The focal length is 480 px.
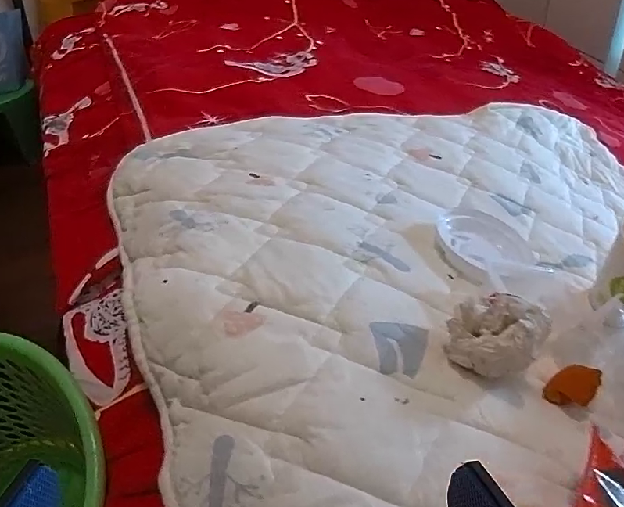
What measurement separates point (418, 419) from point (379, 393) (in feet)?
0.09

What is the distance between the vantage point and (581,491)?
7.76 inches

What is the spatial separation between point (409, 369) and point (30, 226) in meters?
1.28

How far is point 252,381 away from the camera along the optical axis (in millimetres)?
266

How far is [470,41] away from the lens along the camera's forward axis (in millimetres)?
1430

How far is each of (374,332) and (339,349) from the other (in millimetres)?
29

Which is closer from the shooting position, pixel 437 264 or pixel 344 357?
pixel 344 357

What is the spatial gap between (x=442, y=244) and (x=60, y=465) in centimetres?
48.8

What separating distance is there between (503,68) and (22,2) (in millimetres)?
1581

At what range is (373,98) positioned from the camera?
0.77 m

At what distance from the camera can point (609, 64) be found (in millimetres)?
1734

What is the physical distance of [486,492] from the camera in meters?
0.09

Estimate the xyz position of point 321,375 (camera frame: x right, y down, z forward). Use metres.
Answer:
(0.006, 0.069, 0.271)

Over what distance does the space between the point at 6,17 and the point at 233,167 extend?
55.05 inches

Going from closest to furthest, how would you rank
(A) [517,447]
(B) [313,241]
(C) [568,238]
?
(A) [517,447], (B) [313,241], (C) [568,238]

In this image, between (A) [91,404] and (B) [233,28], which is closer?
(A) [91,404]

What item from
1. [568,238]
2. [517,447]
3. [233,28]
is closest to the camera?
[517,447]

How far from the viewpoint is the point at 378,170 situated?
51.7 cm

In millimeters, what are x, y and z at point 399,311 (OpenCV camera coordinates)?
(62, 39, 331)

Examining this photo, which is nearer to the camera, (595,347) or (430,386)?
(430,386)

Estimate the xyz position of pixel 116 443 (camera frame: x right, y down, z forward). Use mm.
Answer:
(-139, 134, 305)

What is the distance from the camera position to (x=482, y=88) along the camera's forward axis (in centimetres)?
99.7

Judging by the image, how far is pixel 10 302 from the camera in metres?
0.99
